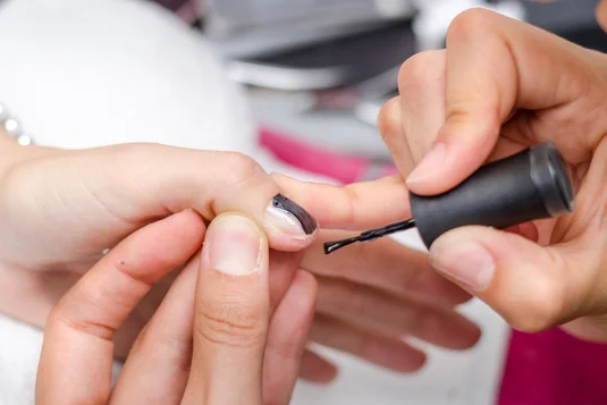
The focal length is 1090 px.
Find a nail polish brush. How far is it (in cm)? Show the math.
Location: (489, 197)
Edge pixels: (323, 250), (568, 173)
Span in the image = sqrt((568 - 323)**2 + (250 - 173)**2) = 257 px
Actual span ~ 6.8 cm
Depth = focal length * actual span / span in the image = 1090 * 6.8 / 257 = 28.8 cm
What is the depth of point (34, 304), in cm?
38.4
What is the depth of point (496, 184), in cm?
29.0
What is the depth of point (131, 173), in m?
0.327
